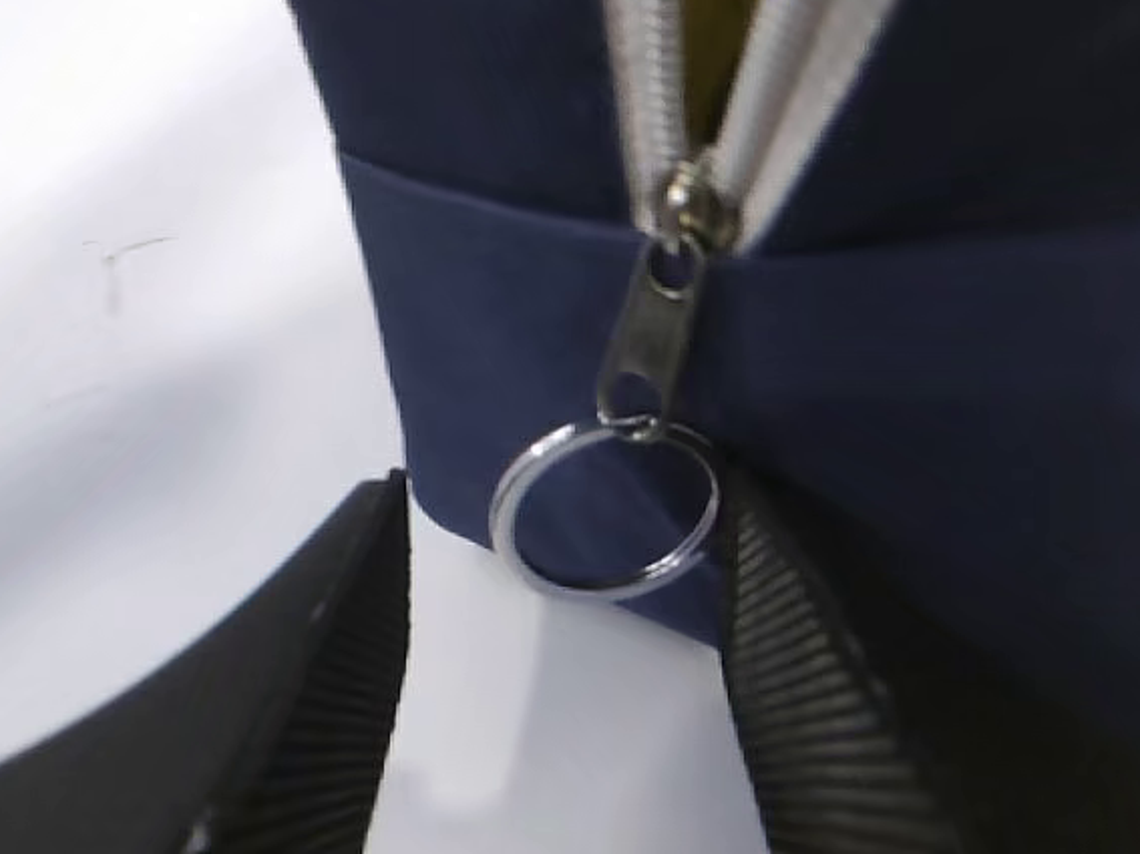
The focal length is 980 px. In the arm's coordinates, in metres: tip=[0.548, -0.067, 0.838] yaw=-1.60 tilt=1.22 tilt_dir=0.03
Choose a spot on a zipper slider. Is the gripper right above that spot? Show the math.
Zipper slider: pixel (680, 214)
Where the gripper would land: (615, 757)
Error right in the image ≈ 0.018 m
Error up in the image ≈ 0.010 m
Image right, in the arm's axes = (cos(yaw), sin(yaw)) = (cos(-1.60), sin(-1.60)) = (-0.029, -1.000)
Image up, in the arm's axes = (-sin(yaw), cos(yaw)) = (1.000, -0.029)
Move = error right × image right + error up × image up = 0.018 × (-0.029, -1.000) + 0.010 × (1.000, -0.029) = (0.009, -0.018) m
New position = tip + move = (0.548, -0.067) + (0.009, -0.018) = (0.557, -0.085) m
Distance to move = √(0.009² + (-0.018)²) = 0.02012 m
Lined up (within 0.02 m)? 0.02012 ≥ 0.02, so no
